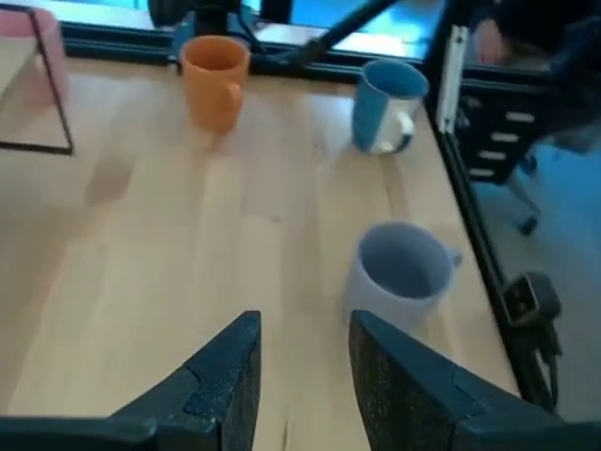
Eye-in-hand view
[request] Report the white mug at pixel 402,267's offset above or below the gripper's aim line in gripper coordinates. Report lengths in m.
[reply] 0.114 meters down.
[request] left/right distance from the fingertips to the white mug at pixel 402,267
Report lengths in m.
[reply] 0.131 meters right.
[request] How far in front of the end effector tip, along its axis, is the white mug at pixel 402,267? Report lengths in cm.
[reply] 31.9 centimeters.
